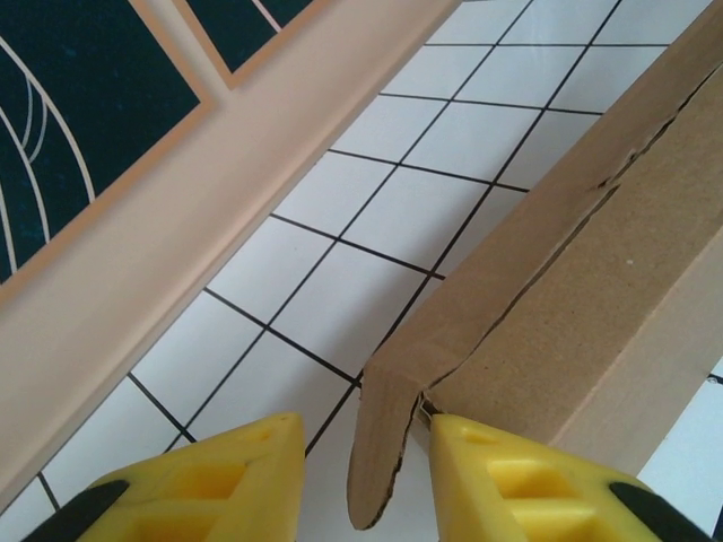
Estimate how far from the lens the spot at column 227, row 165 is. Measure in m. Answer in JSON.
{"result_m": 0.450}
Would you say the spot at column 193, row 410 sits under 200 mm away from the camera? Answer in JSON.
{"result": false}
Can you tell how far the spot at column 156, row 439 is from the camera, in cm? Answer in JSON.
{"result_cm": 34.2}
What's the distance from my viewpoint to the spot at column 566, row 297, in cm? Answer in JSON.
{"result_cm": 11.4}
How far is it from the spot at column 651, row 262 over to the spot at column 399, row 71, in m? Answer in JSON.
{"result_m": 0.490}
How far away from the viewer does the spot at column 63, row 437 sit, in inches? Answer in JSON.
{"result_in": 15.0}
